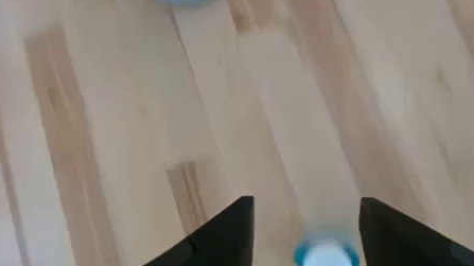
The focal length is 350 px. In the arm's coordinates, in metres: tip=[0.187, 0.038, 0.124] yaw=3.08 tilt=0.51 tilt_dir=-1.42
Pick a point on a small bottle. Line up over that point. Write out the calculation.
Small bottle: pixel (325, 254)
Spot straight below the gripper: (312, 204)
Gap right in the picture ≈ 0.006 m
Gap up in the picture ≈ -0.022 m
Picture right, in the arm's axes = (cos(yaw), sin(yaw)) = (cos(3.08), sin(3.08)) = (-0.998, 0.062)
Picture up, in the arm's axes = (-sin(yaw), cos(yaw)) = (-0.062, -0.998)
Move = gap right * picture right + gap up * picture up = 0.006 * (-0.998, 0.062) + (-0.022) * (-0.062, -0.998) = (-0.005, 0.022) m
Goal = tip + move = (0.187, 0.038) + (-0.005, 0.022) = (0.182, 0.060) m
Distance to move = sqrt((-0.005)^2 + 0.022^2) = 0.023 m
Lined up before moving (within 0.02 m)? 0.023 >= 0.02, so no
